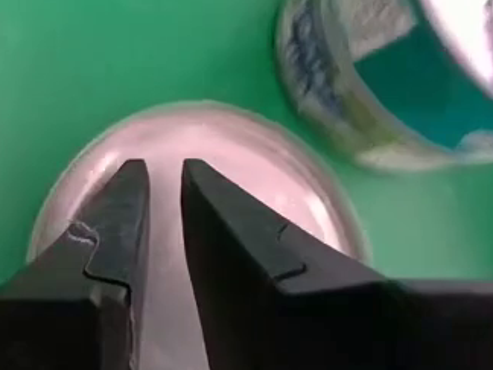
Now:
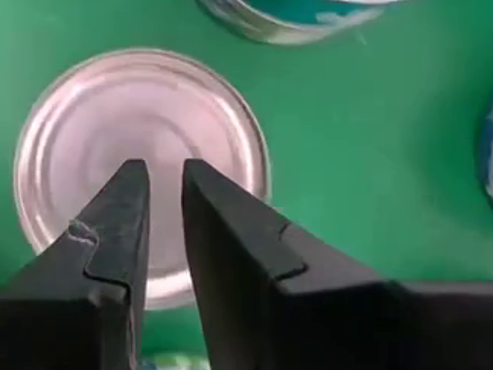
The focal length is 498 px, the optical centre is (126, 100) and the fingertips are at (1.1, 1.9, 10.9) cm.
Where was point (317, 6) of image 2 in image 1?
[484, 120]
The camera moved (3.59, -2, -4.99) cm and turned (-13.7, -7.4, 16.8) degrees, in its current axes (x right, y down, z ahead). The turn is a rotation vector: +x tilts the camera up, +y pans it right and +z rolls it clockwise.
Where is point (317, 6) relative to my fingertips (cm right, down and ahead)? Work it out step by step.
Match in image 1: (484, 120)
Lens distortion: small
Corrected for the turn = (484, 120) rotated by (13.7, 7.4, -16.8) degrees = (583, -137)
Shift in x = 583 - 317 = 266 px
Pixels from centre = 583 - 126 = 457 px
Depth = (focal length × move right - pixels from centre × move ahead) / shift = (498 × 3.59 - 457 × (-4.99)) / 266 = (1787.82 - (-2280.43)) / 266 = 4068.25 / 266 = 15.3 cm
Right of the camera = (x - centre x) × depth / focal length = (317 - 126) × 15.3 / 498 = 5.9 cm
Down from the camera = (y - centre y) × depth / focal length = (6 - 100) × 15.3 / 498 = -2.9 cm
Offset = (right, down, depth) - fingertips = (5.9, -2.9, 15.3) - (1.1, 1.9, 10.9) = (4.8, -4.8, 4.4) cm
If I closed now, would that point be between the fingertips? no
